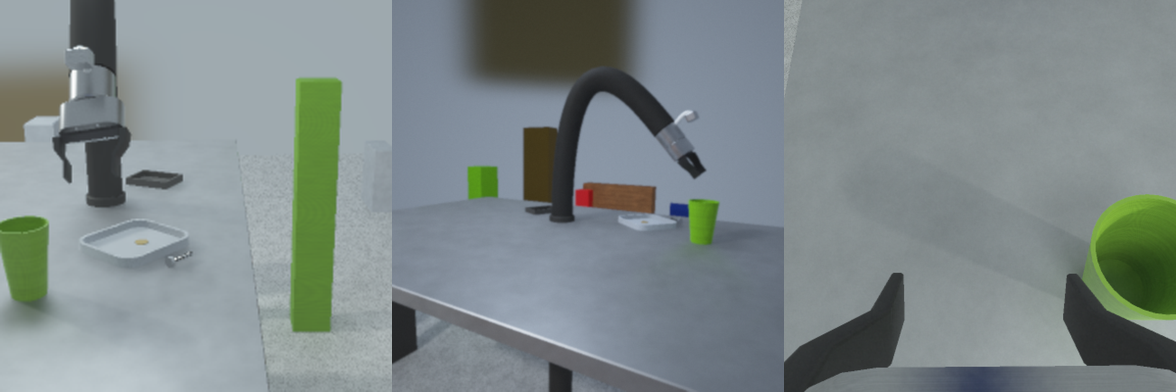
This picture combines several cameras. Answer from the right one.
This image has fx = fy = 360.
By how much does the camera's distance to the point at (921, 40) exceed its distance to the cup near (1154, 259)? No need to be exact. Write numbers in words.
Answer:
Nineteen centimetres.
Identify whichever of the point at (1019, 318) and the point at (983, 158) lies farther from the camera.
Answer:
The point at (983, 158).
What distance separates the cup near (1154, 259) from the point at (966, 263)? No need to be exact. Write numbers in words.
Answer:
Sixteen centimetres.
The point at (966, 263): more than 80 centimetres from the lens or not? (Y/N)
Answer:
N.
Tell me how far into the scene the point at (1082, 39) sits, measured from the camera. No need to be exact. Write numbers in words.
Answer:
Forty-five centimetres.
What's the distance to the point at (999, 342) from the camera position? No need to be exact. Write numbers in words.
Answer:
Thirty-one centimetres.
